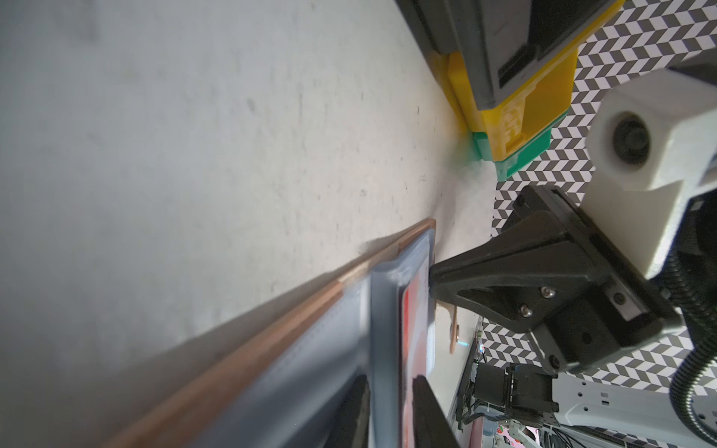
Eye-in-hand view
[request] Which is closest to the camera between the spot at pixel x=338, y=265 and the spot at pixel x=523, y=69?
A. the spot at pixel x=523, y=69
B. the spot at pixel x=338, y=265
[reply] B
[request] In this picture, how far from the camera is the spot at pixel x=91, y=85?
A. 60mm
B. 29mm
[reply] B
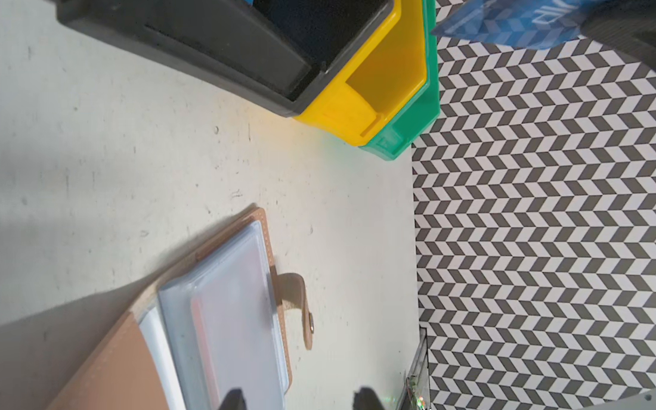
[request] Which is closest to the camera between the spot at pixel x=550, y=25 and the spot at pixel x=315, y=357?
A. the spot at pixel x=315, y=357
B. the spot at pixel x=550, y=25
[reply] B
[request] In this picture, how far from the camera is the spot at pixel x=241, y=113?
A. 208mm
B. 409mm
[reply] A
